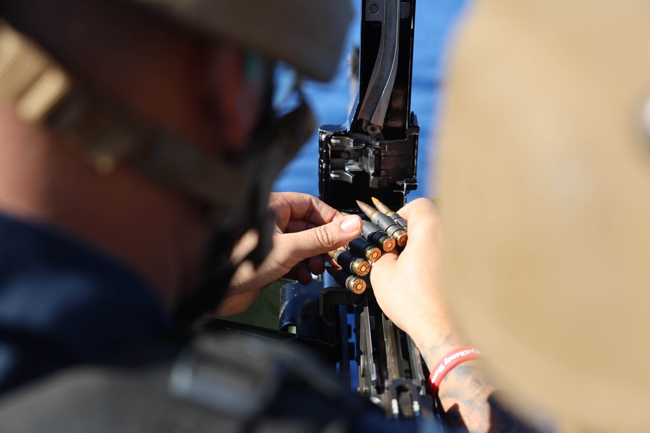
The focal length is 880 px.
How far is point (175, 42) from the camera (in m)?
0.378
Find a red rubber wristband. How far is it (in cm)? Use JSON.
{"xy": [450, 365], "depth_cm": 55.3}
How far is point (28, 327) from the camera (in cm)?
37.6
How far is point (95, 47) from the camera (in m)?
0.369
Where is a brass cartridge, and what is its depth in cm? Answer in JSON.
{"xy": [385, 223], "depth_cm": 68.5}
